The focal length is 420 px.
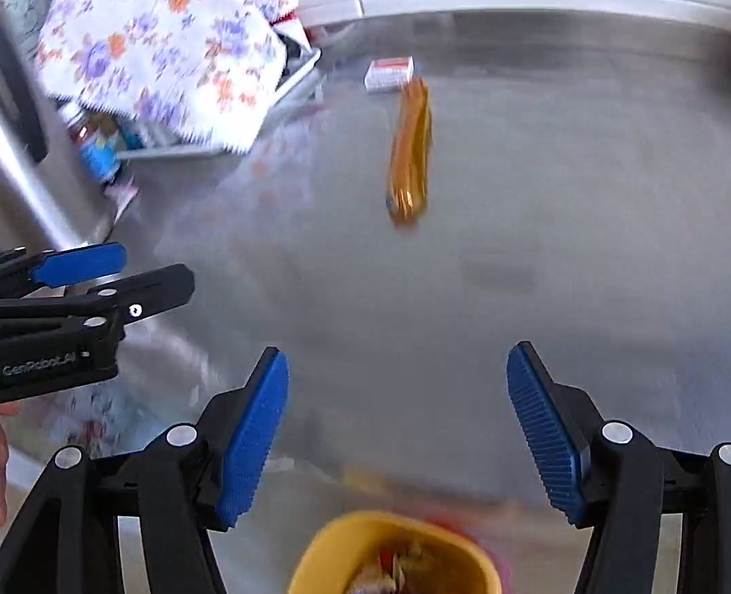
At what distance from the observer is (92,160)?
430 mm

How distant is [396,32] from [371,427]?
1.688 ft

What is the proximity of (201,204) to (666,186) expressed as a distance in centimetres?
40.0

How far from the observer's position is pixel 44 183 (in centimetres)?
32.0

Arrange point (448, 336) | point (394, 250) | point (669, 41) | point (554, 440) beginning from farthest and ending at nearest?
1. point (669, 41)
2. point (394, 250)
3. point (448, 336)
4. point (554, 440)

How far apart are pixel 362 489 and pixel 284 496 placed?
40mm

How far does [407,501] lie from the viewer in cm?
17.9

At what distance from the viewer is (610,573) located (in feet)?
0.138

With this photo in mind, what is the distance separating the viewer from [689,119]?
283 mm

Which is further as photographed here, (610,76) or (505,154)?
(610,76)

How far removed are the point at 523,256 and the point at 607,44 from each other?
1.247ft

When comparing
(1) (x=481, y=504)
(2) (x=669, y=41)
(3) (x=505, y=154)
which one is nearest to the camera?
(1) (x=481, y=504)

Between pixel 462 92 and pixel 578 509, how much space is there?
16.29 inches

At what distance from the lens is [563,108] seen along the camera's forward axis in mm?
330

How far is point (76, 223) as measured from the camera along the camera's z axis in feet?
1.180

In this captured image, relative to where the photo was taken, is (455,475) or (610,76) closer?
(455,475)

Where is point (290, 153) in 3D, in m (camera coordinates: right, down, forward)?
(-0.074, -0.136, 0.386)

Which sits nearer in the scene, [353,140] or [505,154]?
[505,154]

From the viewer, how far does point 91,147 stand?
16.71 inches

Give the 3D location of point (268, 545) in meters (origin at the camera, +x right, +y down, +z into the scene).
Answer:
(-0.050, 0.124, 0.179)

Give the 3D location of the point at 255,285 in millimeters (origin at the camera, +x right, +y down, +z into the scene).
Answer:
(-77, -7, 288)

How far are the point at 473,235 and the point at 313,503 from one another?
0.188 m

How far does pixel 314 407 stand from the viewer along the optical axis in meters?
0.220
